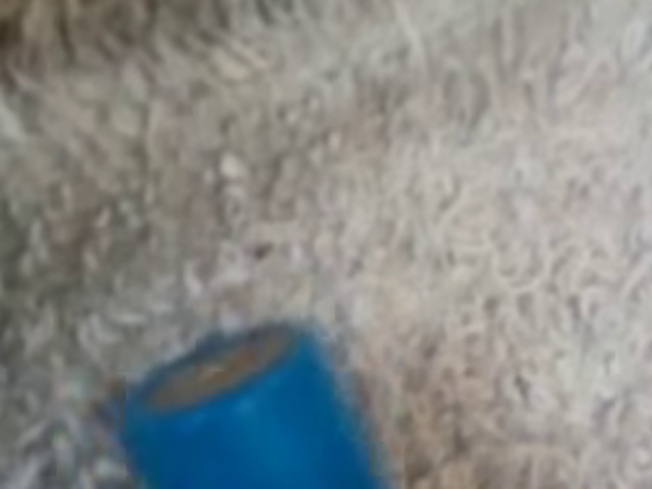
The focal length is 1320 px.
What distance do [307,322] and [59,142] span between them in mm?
26

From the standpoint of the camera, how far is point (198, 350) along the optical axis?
0.360 feet

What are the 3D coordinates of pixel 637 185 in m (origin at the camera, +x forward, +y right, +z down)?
(0.126, 0.030, -0.006)

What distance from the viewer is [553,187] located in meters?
0.12

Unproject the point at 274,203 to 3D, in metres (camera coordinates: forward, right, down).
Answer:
(0.113, -0.004, -0.003)

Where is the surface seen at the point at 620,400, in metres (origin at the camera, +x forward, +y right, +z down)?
(0.127, 0.029, 0.015)

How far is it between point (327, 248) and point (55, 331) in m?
0.02

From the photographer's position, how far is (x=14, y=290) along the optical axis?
105 mm

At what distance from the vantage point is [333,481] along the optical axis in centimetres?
10.0

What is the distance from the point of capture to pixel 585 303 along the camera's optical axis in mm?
125

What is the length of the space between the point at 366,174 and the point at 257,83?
0.01 m

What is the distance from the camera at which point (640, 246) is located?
4.99 inches

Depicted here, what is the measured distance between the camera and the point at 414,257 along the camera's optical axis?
0.12 m

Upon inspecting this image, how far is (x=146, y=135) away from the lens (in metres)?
0.11

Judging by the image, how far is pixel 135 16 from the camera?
107 mm

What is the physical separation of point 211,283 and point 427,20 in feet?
0.10
